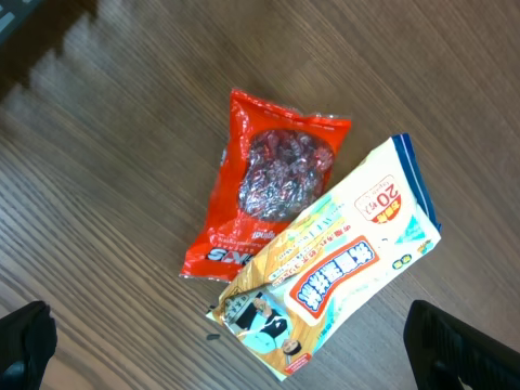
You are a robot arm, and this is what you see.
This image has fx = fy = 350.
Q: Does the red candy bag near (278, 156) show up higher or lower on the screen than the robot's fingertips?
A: The red candy bag near (278, 156) is higher in the photo.
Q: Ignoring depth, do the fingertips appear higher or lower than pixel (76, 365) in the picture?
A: In the picture, the fingertips appear higher than pixel (76, 365).
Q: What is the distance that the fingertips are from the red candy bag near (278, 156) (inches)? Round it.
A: Right now, the red candy bag near (278, 156) is 8 inches from the gripper tips.
